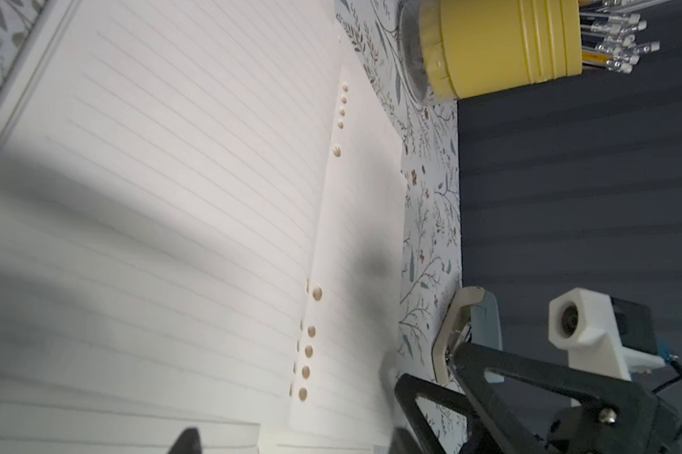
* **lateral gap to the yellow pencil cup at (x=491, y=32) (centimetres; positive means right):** 18.2
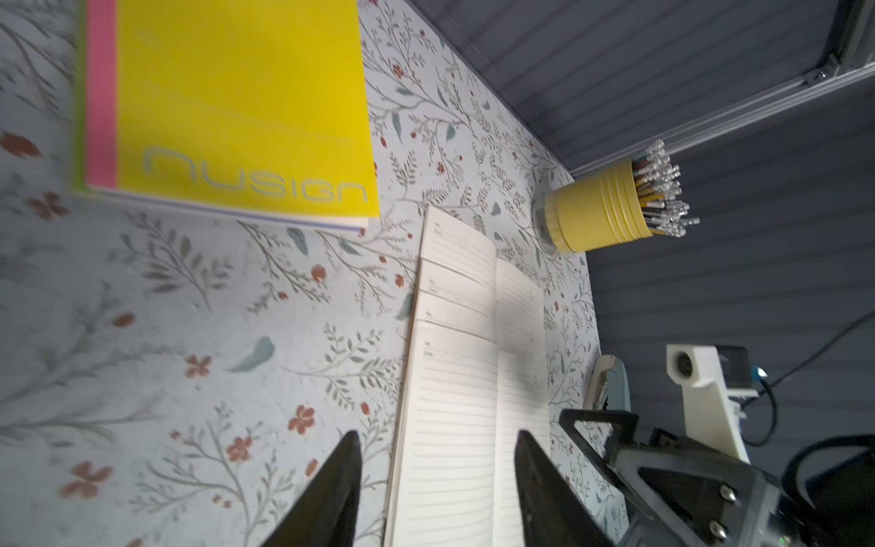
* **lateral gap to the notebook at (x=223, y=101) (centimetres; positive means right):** -12.4
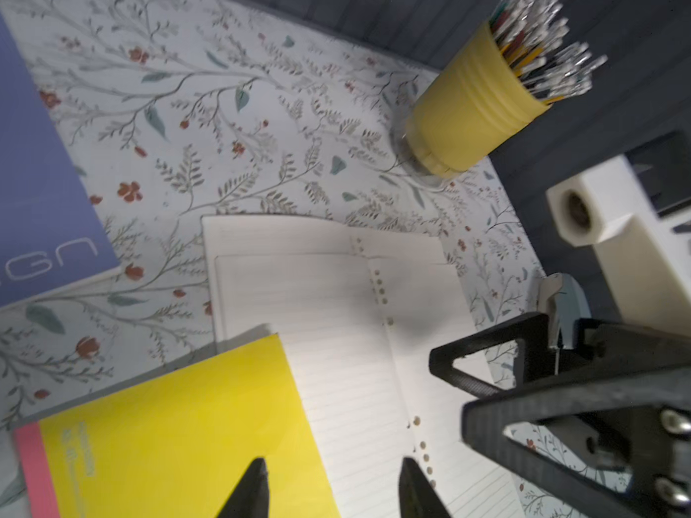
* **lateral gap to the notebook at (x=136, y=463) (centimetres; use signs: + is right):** -11.4
